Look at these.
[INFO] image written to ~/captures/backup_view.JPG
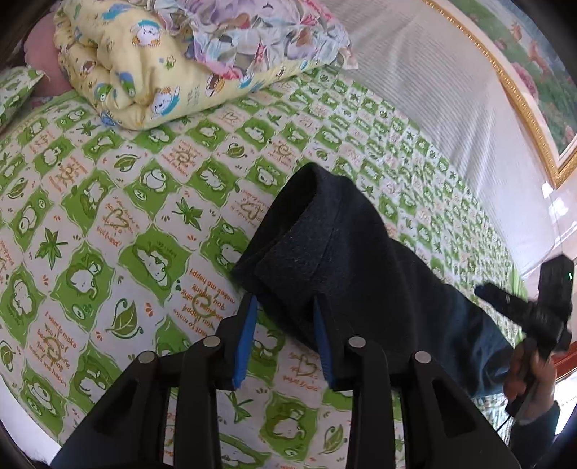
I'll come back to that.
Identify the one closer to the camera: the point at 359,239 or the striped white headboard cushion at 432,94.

The point at 359,239.

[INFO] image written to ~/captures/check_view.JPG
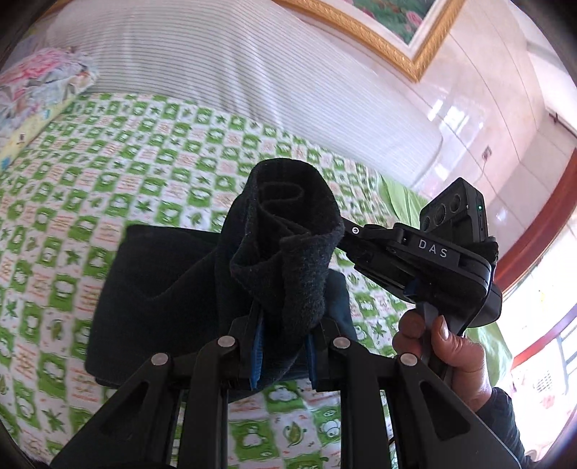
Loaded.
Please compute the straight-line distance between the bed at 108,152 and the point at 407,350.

52.0 centimeters.

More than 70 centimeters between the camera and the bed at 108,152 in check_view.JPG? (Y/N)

N.

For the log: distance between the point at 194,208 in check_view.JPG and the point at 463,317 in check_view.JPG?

35.8 centimeters.

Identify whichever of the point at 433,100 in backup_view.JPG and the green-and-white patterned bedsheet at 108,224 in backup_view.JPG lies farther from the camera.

The point at 433,100 in backup_view.JPG.

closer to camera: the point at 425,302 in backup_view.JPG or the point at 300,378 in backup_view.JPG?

The point at 300,378 in backup_view.JPG.

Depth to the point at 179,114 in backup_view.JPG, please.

18.2 centimeters.

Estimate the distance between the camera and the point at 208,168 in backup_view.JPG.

18.8 centimeters.

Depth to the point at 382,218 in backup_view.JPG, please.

27.2 centimeters.

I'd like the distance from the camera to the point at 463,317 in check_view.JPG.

13.1 centimeters.

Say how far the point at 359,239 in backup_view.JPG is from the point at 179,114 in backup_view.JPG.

21.0 centimeters.

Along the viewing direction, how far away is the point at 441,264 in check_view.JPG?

11.6 centimeters.

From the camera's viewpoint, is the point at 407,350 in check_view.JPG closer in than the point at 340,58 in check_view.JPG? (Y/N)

Y.

